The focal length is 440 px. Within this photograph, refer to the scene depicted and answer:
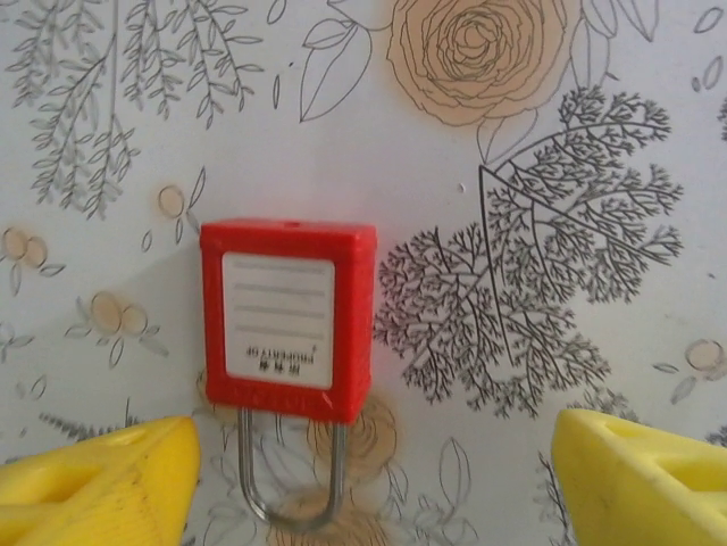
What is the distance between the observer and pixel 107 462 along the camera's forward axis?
0.072 meters

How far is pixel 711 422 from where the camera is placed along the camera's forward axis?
0.105m

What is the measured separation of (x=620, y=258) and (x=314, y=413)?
8.0 cm

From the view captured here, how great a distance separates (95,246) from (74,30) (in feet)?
0.194

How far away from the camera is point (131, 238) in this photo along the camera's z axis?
12.8 cm

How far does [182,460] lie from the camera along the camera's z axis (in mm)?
89

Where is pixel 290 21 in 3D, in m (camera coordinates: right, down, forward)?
(-0.019, -0.061, 0.107)

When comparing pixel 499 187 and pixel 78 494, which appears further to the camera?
pixel 499 187

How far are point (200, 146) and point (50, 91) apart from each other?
49 millimetres

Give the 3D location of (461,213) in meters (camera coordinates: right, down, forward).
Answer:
(0.023, -0.015, 0.107)

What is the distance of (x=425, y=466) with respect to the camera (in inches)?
4.84

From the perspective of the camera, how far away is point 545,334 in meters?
0.109

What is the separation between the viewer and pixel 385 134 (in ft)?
0.352

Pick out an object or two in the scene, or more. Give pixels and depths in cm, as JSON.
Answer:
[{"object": "red padlock", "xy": [286, 313], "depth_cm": 10.0}]

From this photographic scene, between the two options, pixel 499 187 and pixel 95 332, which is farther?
pixel 95 332

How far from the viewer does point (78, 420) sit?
0.147 metres

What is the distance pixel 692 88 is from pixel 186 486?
134 millimetres

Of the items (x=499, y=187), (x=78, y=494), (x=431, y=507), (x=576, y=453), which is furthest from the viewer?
(x=431, y=507)
